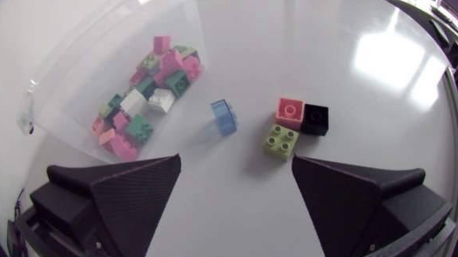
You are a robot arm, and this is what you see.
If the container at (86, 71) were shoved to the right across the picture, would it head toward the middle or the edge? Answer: the middle
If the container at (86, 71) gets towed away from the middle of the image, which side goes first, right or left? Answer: left
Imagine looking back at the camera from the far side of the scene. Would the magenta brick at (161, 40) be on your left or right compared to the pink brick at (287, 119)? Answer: right
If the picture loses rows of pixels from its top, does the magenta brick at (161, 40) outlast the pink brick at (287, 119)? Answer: no
